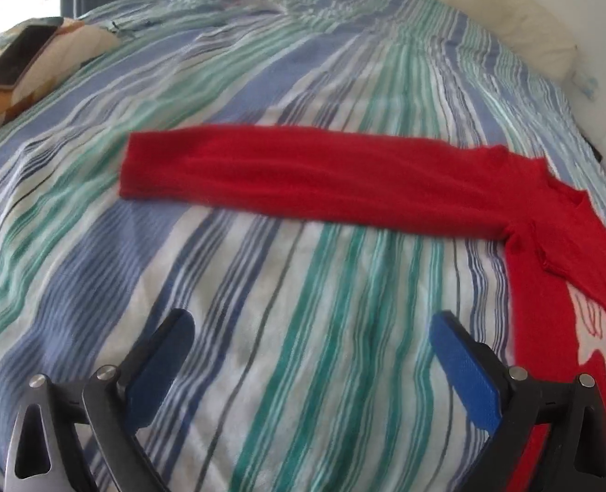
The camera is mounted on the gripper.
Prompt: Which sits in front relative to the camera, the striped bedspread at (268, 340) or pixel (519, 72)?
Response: the striped bedspread at (268, 340)

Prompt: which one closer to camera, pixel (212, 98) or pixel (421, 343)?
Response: pixel (421, 343)

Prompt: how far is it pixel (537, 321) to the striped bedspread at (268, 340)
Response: 21.9 centimetres

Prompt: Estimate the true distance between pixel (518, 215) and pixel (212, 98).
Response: 33.0 centimetres

